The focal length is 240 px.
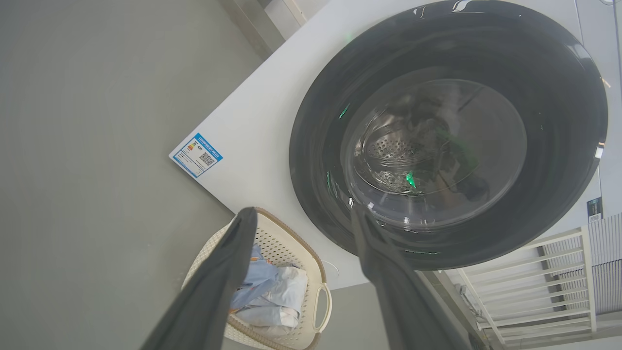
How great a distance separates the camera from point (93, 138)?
0.426 m

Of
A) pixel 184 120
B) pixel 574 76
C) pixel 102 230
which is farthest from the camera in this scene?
pixel 184 120

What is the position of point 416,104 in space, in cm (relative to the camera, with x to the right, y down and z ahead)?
(17.7, -10.9, 39.8)

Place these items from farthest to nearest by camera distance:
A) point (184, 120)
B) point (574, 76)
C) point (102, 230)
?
point (184, 120), point (102, 230), point (574, 76)

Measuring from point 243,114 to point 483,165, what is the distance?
17.23 inches

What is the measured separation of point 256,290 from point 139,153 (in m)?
0.364

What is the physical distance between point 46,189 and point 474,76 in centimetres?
65.1

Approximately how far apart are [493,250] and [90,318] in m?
0.667

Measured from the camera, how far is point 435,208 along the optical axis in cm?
49.9

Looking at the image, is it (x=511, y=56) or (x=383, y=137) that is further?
(x=383, y=137)

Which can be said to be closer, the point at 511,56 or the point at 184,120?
the point at 511,56

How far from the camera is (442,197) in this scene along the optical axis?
491 millimetres

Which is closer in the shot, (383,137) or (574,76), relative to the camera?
(574,76)

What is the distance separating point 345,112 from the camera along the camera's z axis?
377mm

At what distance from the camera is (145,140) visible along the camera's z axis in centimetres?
50.3

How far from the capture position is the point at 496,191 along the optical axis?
1.392ft

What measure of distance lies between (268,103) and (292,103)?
0.133 feet

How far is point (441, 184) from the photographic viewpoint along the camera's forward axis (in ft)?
1.587

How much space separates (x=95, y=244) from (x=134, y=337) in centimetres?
15.4

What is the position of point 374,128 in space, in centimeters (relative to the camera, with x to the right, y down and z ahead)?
(11.8, -7.5, 43.7)

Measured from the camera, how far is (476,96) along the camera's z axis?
36.1 cm

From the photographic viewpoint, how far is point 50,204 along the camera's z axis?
1.108ft

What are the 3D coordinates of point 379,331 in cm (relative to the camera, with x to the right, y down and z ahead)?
(26.0, 60.4, 88.2)
